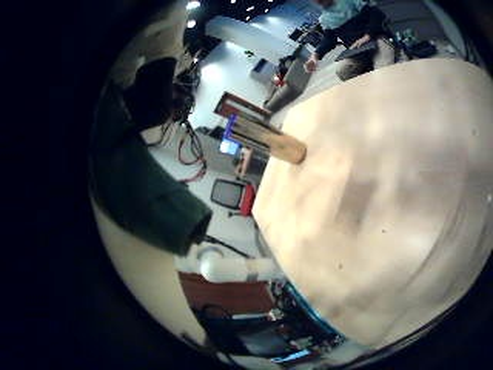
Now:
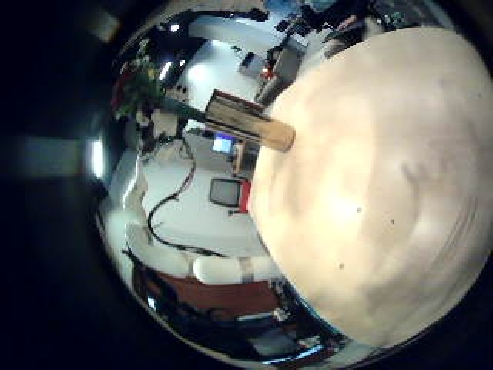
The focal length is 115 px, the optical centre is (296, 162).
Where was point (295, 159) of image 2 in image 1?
[305, 173]
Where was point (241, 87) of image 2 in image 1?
[251, 91]
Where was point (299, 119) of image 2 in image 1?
[311, 136]
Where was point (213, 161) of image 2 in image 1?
[218, 162]
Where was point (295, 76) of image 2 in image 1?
[305, 86]
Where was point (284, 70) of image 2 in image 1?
[294, 79]
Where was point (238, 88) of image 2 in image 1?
[248, 92]
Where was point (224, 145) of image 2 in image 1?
[231, 148]
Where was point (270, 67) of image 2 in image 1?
[281, 75]
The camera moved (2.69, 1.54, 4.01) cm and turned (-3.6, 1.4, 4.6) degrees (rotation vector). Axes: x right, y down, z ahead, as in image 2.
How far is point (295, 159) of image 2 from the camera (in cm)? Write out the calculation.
Same point in image 1: (305, 173)
Lens distortion: small
Without the rotation = (305, 173) rotated by (3.6, -1.4, -4.6) degrees = (303, 165)
Shift in x = 303 − 295 = 8 px, too small to triangulate
Depth ≈ 35.9 cm
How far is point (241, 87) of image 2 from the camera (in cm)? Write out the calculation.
Same point in image 1: (251, 91)
Lens distortion: too large to triangulate
Depth ≈ 308.7 cm
